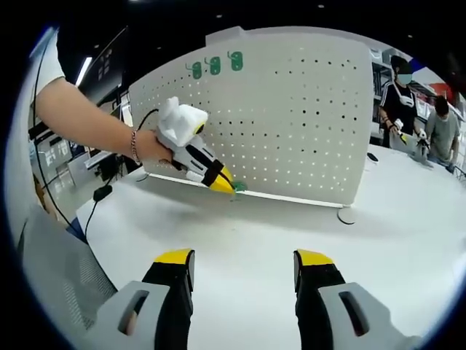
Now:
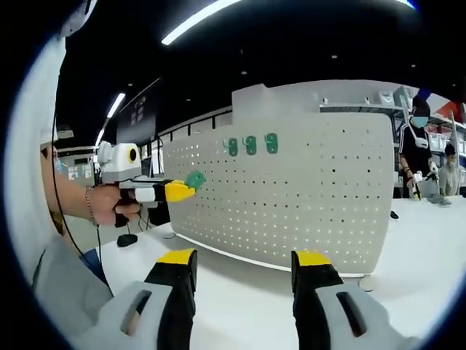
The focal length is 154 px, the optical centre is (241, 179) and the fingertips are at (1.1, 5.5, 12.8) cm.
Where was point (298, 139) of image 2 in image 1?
[265, 57]
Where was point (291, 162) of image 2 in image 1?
[257, 82]
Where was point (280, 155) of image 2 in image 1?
[245, 74]
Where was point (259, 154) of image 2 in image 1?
[223, 73]
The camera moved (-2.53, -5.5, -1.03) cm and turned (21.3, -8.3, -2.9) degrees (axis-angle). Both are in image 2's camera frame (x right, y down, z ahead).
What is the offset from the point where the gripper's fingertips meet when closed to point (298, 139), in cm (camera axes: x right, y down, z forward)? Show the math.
In image 1: (265, 57)
Lens distortion: noticeable, but triangulation still works here
With the camera's turn undone = (265, 57) rotated by (-21.3, 8.3, 2.9) degrees = (286, 131)
Disparity in x = 286 − 298 = -12 px
Pixels from centre = 286 − 241 = 45 px
Depth = (focal length × move right − pixels from centre × move ahead) ÷ disparity = (154 × (-2.53) − 45 × (-1.03)) ÷ (-12) = (-389.62 − (-46.35)) ÷ (-12) = -343.27 ÷ (-12) = 28.6 cm
Right of the camera ≈ 11.5 cm
Down from the camera ≈ -7.9 cm
From the fingertips = (right, down, depth) − fingertips = (11.5, -7.9, 28.6) − (1.1, 5.5, 12.8) = (10.4, -13.4, 15.8) cm
If I closed now, would that point be between the fingertips? no
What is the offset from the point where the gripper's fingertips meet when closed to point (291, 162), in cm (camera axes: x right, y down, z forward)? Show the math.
In image 1: (257, 82)
Lens distortion: too large to triangulate
Estimated depth ≈ 31.0 cm
Right of the camera ≈ 10.5 cm
Down from the camera ≈ -3.4 cm
From the fingertips = (right, down, depth) − fingertips = (10.5, -3.4, 31.0) − (1.1, 5.5, 12.8) = (9.4, -8.9, 18.2) cm
If I closed now, would that point be between the fingertips? no
